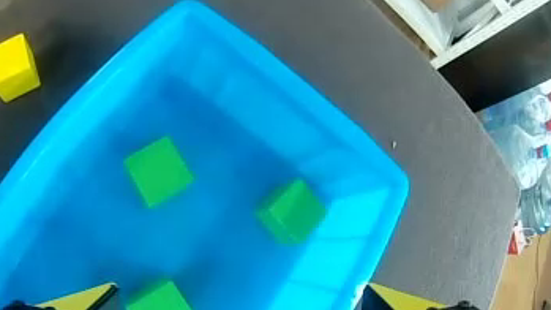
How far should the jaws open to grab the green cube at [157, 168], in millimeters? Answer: About 29 mm.
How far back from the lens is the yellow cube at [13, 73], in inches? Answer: About 6.4 in.
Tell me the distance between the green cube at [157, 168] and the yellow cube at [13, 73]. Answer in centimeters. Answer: About 11.6 cm.
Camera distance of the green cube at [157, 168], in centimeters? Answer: About 17.3 cm.
